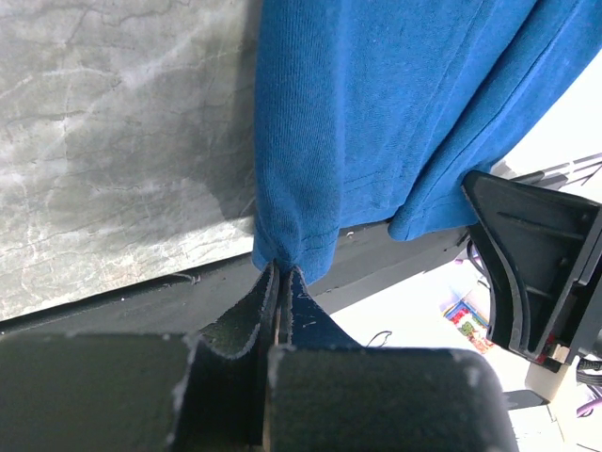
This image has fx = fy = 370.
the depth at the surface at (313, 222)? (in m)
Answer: 0.155 metres
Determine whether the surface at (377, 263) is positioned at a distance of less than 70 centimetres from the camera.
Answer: yes
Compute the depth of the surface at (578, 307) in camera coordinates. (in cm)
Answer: 21.2 centimetres
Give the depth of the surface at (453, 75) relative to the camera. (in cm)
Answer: 16.4 centimetres
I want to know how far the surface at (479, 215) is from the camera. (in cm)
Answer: 23.7 centimetres
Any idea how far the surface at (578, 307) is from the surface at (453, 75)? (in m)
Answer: 0.156 metres
